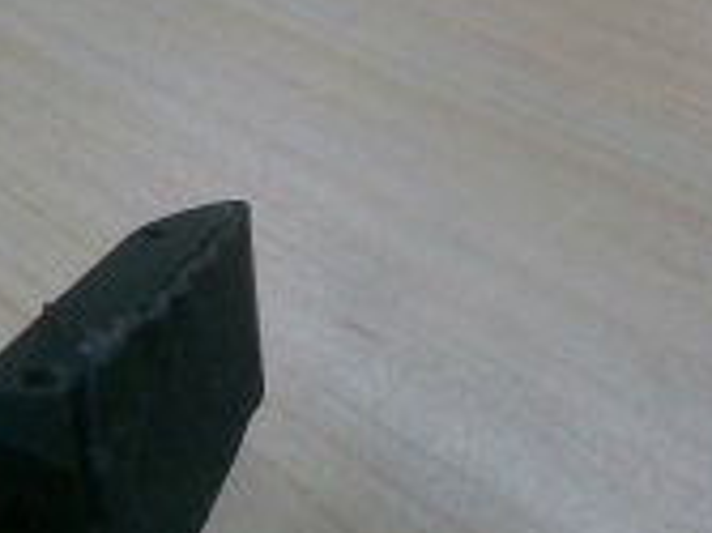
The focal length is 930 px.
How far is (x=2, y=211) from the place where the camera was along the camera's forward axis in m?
0.151

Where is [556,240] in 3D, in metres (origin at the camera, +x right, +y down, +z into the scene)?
(0.029, -0.004, 0.131)

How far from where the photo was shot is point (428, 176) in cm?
14.1

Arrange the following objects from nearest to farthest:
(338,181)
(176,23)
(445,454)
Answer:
(445,454) → (338,181) → (176,23)

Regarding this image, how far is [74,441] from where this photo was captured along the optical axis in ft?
0.218

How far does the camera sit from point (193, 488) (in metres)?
0.083

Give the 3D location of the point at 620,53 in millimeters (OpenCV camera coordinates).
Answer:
(44, -35, 147)

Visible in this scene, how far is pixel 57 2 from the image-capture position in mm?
176

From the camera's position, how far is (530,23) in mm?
154

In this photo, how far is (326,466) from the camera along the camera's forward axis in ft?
0.393

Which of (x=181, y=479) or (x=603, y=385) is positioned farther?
(x=603, y=385)

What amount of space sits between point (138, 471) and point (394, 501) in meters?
0.049

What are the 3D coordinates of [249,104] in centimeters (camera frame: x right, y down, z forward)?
(-1.7, -2.7, 15.5)

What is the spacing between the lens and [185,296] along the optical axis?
0.080 meters

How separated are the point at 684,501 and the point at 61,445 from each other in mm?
74

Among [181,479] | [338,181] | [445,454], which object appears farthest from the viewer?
[338,181]

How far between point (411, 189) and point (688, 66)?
1.99 inches

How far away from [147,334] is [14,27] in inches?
4.71

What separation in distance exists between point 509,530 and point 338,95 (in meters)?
0.075

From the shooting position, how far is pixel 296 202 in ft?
0.468

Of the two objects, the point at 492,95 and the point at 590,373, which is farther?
the point at 492,95

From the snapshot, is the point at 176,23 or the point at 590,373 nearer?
the point at 590,373

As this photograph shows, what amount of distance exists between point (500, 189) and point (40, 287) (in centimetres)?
6.8
